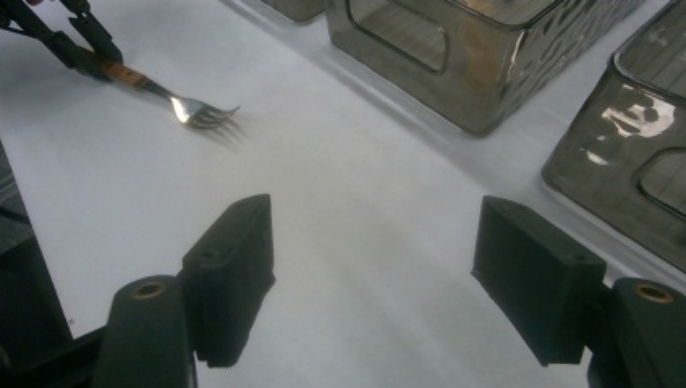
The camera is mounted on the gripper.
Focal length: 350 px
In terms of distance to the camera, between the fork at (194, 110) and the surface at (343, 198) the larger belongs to the fork at (194, 110).
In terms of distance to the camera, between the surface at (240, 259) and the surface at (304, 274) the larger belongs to the surface at (304, 274).
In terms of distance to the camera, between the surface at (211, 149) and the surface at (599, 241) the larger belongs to the surface at (211, 149).
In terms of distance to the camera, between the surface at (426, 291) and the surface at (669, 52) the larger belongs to the surface at (669, 52).
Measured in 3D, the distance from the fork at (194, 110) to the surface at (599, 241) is 26.6 cm.
